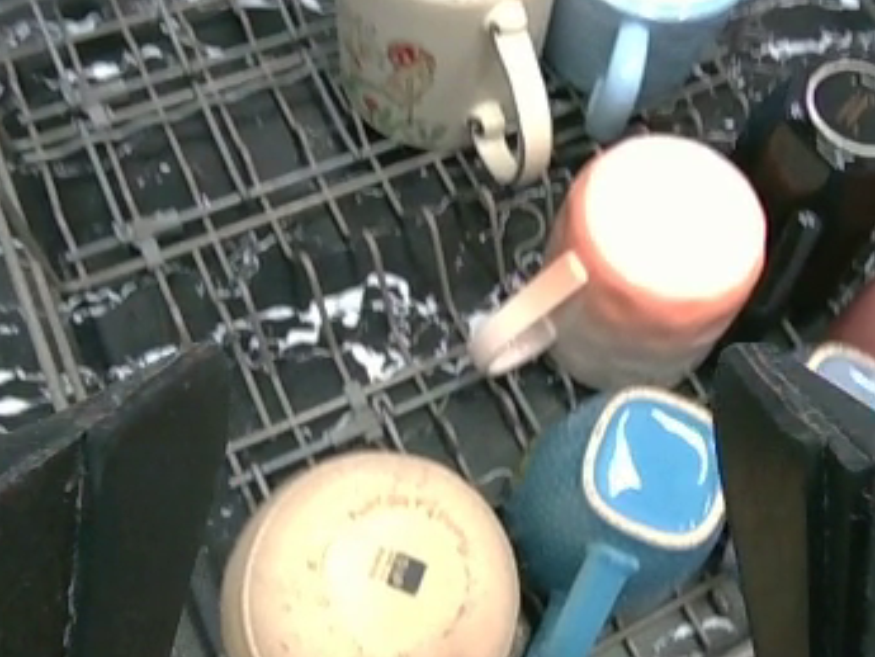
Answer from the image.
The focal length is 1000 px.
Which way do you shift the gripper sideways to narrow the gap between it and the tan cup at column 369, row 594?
left
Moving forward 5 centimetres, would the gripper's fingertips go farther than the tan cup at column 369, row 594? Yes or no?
yes
